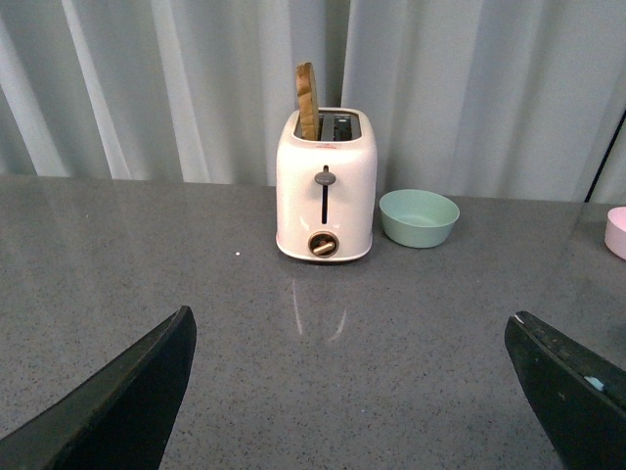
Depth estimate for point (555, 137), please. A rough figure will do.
around 67 cm
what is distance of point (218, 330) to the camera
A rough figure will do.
around 43 cm
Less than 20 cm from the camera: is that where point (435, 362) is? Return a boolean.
false
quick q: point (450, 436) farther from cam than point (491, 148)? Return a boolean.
false
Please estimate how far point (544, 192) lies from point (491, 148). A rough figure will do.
around 14 cm
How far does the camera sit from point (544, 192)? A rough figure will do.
around 73 cm
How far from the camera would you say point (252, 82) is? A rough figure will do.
around 68 cm
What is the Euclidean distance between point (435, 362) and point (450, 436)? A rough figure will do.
around 8 cm
